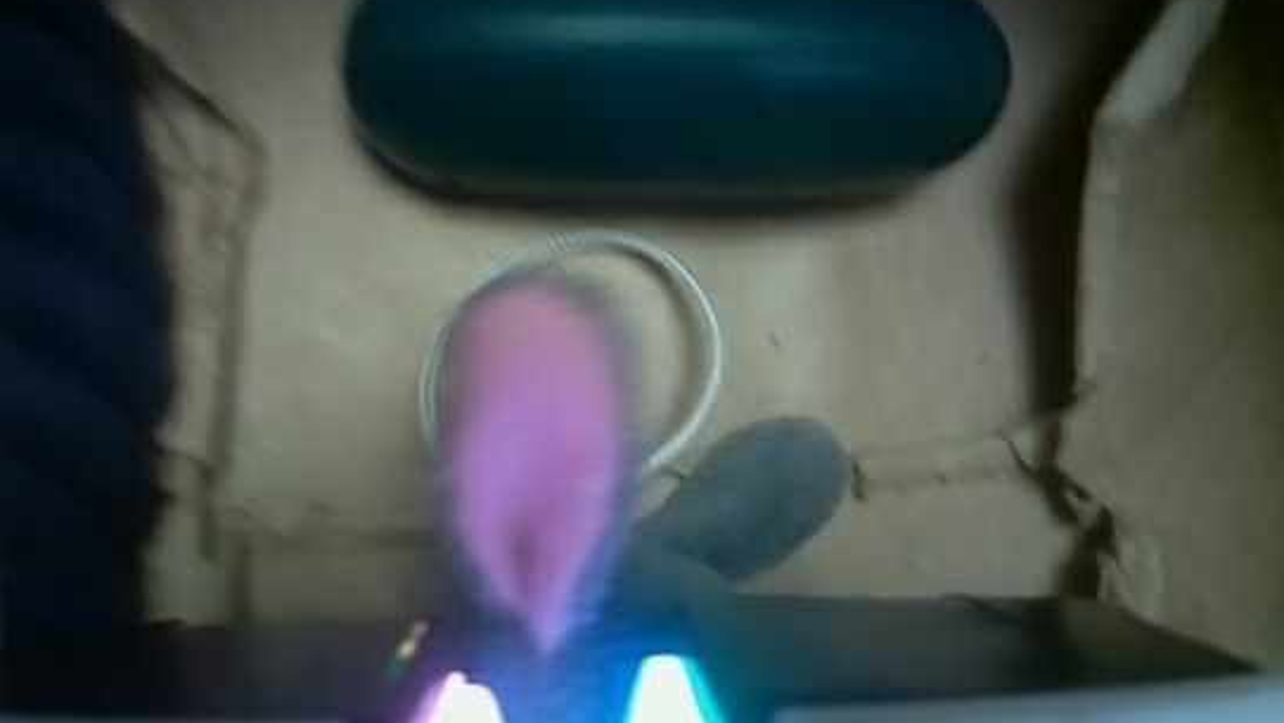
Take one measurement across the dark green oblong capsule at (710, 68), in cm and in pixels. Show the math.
Real size ≈ 6.9 cm
Edges: (342, 68), (1010, 68)
Size in the image = 1010 − 342 = 668 px
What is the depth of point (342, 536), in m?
0.085
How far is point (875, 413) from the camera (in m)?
0.097
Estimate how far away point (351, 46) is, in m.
0.075
